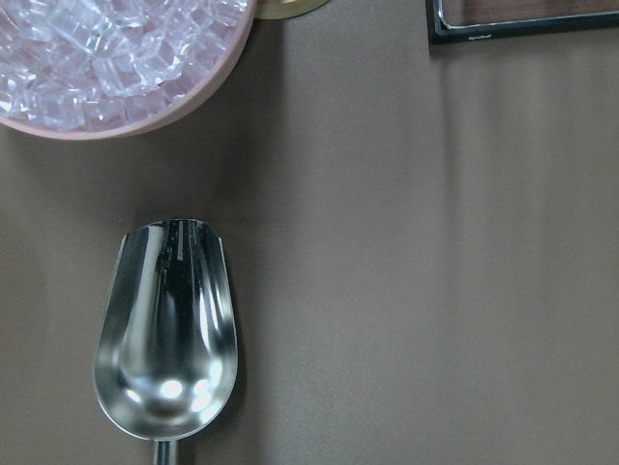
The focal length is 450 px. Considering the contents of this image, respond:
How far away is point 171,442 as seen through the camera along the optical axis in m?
0.300

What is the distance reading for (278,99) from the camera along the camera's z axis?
331 millimetres

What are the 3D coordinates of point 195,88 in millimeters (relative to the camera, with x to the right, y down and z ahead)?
(-61, -75, 237)

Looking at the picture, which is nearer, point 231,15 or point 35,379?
point 231,15

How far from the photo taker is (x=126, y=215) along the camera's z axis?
0.336 metres

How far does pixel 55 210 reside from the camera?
0.337 m

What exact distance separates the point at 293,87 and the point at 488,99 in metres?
0.144

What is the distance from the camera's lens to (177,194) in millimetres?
335

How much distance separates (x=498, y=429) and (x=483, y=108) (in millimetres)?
240

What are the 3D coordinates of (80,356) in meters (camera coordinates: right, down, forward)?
(-0.175, 0.095, 0.340)

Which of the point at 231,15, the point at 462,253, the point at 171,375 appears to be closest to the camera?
the point at 231,15

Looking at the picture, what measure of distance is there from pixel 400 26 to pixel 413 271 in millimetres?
180

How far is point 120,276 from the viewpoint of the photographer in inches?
12.56

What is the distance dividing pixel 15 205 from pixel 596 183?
0.434m

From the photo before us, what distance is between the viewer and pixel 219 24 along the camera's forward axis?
264mm

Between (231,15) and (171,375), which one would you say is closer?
(231,15)

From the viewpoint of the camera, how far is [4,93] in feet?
0.833

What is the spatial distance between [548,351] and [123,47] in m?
0.360

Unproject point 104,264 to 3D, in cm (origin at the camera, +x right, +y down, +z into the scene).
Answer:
(-15.5, 2.6, 33.7)

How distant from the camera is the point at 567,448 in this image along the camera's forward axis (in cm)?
33.6

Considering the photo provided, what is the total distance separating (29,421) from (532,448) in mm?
384

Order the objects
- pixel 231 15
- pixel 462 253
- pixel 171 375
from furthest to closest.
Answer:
pixel 462 253
pixel 171 375
pixel 231 15

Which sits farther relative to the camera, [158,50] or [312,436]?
[312,436]
